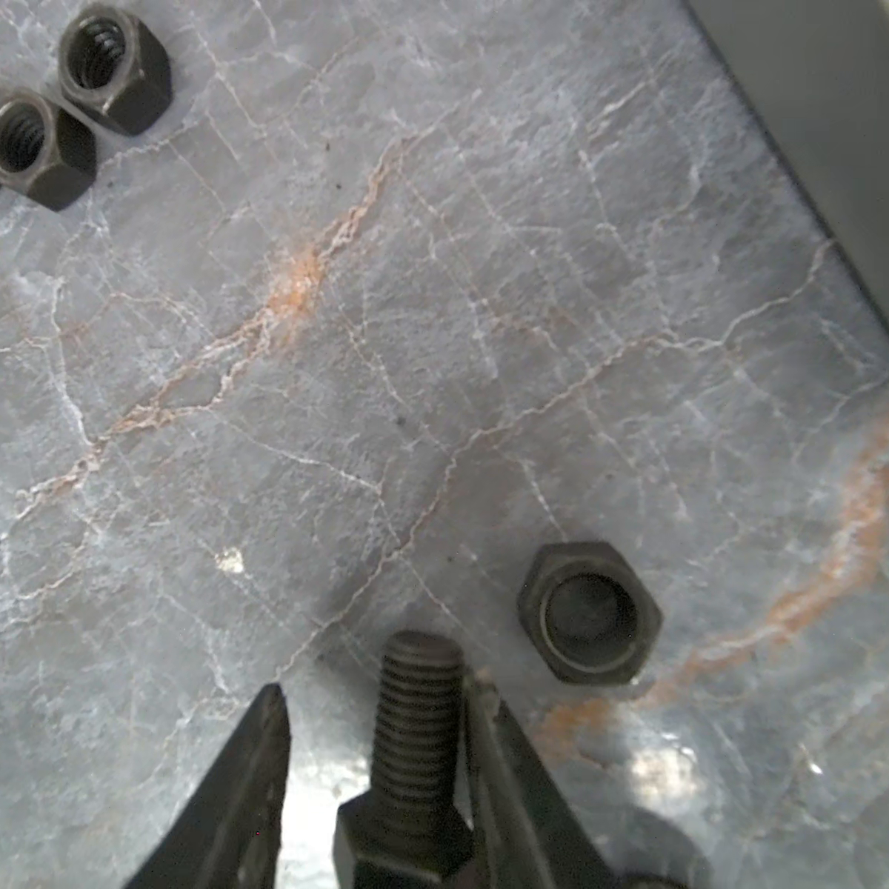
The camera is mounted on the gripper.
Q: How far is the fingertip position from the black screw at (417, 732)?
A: 0.010 m
